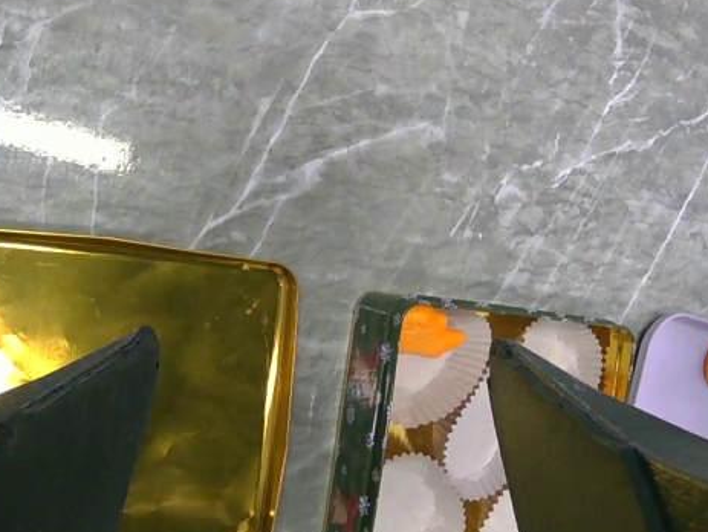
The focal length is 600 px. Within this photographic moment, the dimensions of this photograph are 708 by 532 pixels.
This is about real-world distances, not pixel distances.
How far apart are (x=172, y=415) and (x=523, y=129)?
28.2cm

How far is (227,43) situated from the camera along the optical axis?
319 mm

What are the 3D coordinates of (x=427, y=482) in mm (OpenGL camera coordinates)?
(43, -126, -346)

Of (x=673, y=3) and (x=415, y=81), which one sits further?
(x=673, y=3)

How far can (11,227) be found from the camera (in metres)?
0.28

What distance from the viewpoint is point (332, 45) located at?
34.3cm

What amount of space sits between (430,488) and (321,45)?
0.863 ft

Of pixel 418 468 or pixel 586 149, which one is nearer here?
pixel 418 468

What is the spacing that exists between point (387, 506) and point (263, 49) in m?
0.27

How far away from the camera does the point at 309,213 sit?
1.120ft

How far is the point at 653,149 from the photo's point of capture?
17.63 inches

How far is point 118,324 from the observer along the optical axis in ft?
0.98

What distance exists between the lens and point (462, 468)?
1.174 feet

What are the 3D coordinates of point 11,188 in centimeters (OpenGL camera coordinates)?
(-16.3, 3.7, -28.0)

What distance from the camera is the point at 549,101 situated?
407mm

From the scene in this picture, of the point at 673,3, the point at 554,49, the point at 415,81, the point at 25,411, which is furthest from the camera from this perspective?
the point at 673,3

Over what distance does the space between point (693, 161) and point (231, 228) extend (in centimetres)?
36.4

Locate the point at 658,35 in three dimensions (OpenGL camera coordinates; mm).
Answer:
(225, 170, -445)

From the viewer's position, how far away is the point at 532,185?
0.40m

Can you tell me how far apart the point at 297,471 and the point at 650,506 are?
11.68 inches

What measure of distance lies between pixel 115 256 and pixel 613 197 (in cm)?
33.9

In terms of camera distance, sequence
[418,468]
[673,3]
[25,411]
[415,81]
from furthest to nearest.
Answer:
[673,3] > [415,81] > [418,468] > [25,411]
